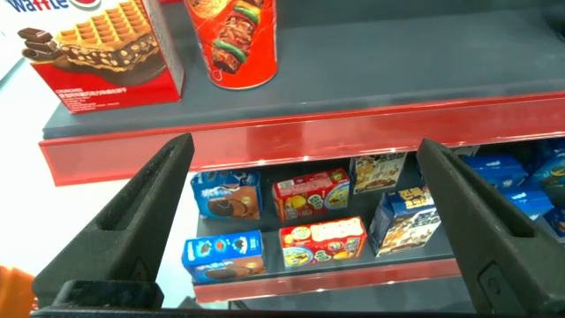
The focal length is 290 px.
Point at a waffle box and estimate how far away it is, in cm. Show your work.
Pixel: (222, 257)
Opposite edges: (183, 263), (261, 252)
Span in the image = sqrt((261 - 183)^2 + (263 - 252)^2) = 79 px
Physical span ≈ 13.5 cm
Depth = focal length * physical span / span in the image = 290 * 13.5 / 79 = 49.6 cm
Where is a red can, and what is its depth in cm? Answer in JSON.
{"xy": [234, 23], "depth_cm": 21.8}
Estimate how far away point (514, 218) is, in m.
0.082
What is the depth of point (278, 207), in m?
0.611
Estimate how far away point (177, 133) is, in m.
0.242
